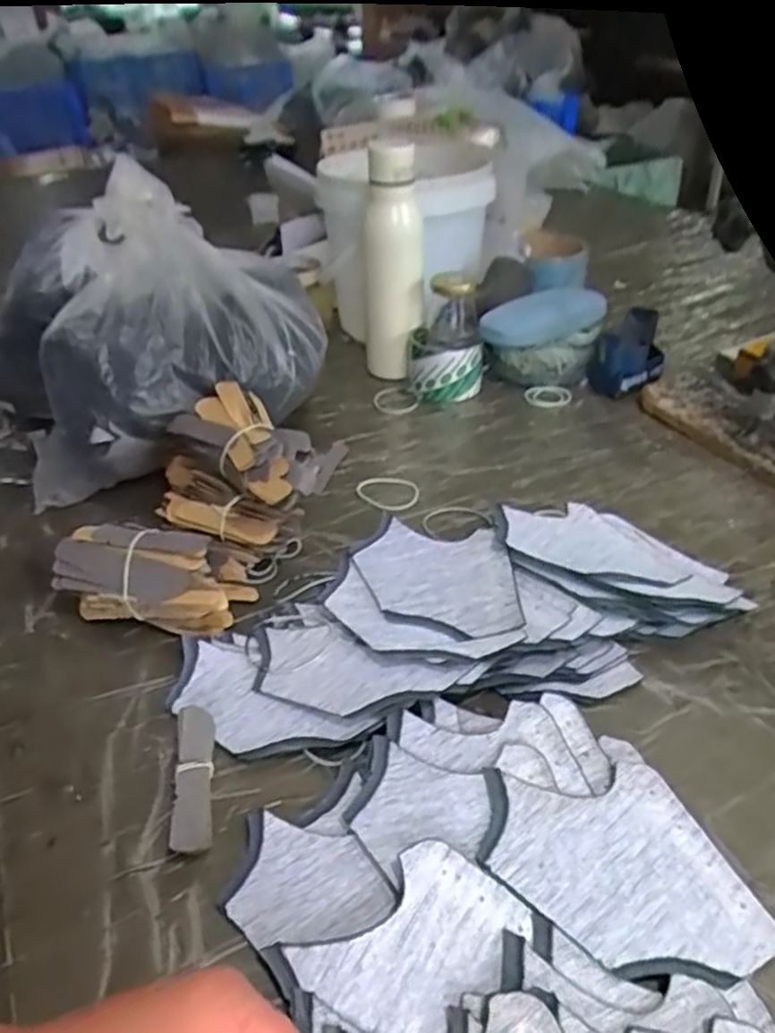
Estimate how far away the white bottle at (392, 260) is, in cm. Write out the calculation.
Opposite edges: (392, 139), (392, 380)
Real size ≈ 26.3 cm
Size in the image = 380 − 139 = 241 px
Focal length ≈ 720 px
Distance = focal length × real size / size in the image = 720 × 26.3 / 241 = 78.6 cm
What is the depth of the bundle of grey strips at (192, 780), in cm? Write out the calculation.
Opposite edges: (194, 706), (190, 855)
Real size ≈ 8.3 cm
Size in the image = √((194 − 190)² + (855 − 706)²) = 149 px
Distance = focal length × real size / size in the image = 720 × 8.3 / 149 = 40.1 cm
